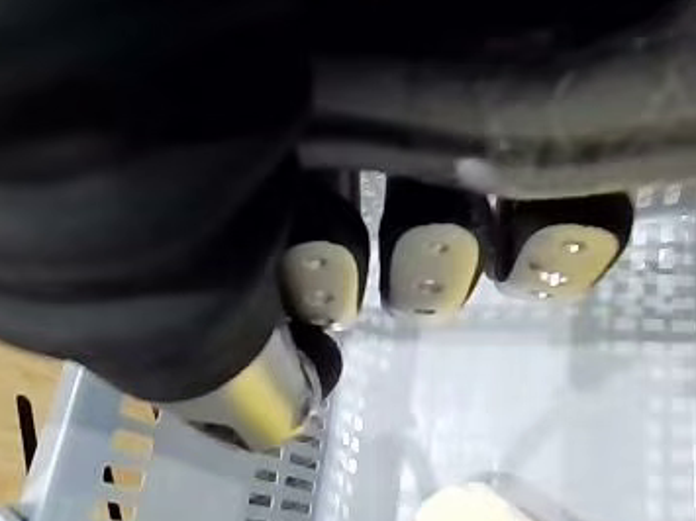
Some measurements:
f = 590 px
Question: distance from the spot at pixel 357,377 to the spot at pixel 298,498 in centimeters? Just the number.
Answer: 8

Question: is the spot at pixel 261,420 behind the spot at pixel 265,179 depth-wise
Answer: yes

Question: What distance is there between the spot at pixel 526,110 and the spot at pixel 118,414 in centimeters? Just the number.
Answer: 20

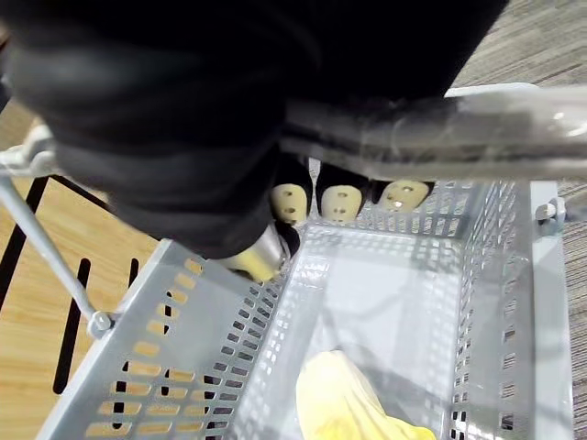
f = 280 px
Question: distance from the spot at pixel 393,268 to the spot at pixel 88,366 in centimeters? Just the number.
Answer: 32

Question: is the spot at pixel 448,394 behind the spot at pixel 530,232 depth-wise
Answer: yes

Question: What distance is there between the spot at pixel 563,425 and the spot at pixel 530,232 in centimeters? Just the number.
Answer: 9

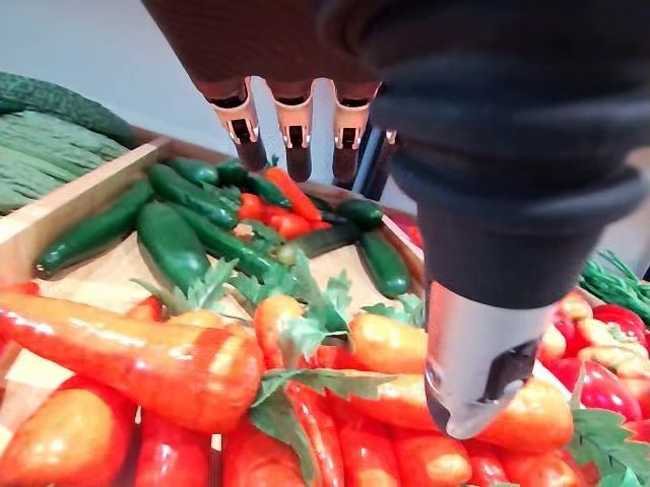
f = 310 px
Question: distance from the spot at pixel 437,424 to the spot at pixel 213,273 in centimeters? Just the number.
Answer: 23

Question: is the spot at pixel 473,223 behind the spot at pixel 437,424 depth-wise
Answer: no

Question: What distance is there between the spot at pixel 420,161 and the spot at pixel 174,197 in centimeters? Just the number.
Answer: 45

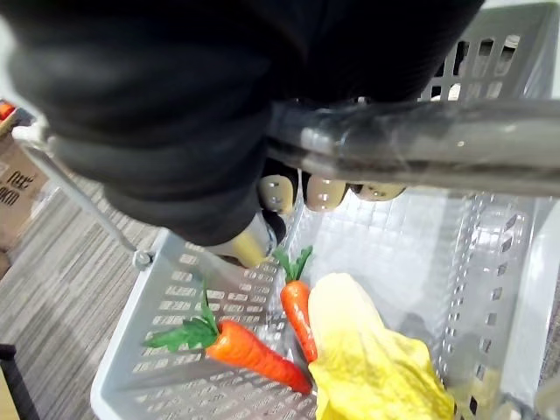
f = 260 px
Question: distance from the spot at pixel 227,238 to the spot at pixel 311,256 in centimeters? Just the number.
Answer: 29

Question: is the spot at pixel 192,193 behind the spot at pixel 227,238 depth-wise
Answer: no

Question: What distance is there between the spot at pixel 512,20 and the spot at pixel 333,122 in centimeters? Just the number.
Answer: 25

